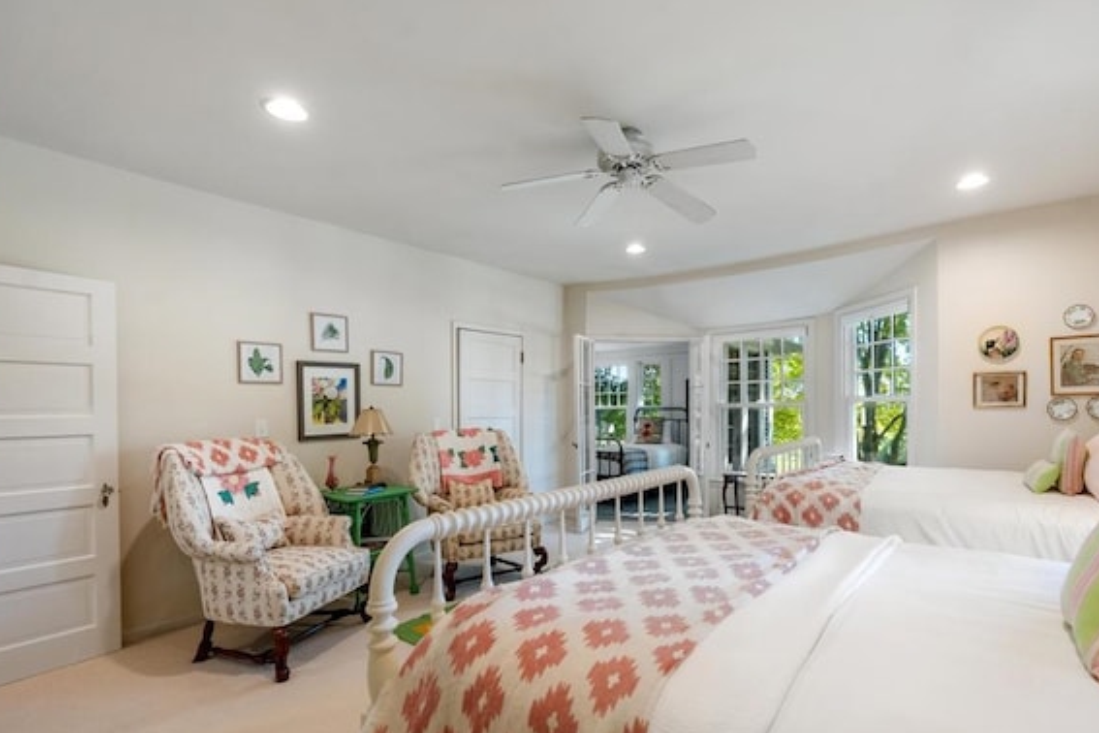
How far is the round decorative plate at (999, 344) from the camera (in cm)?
371.5
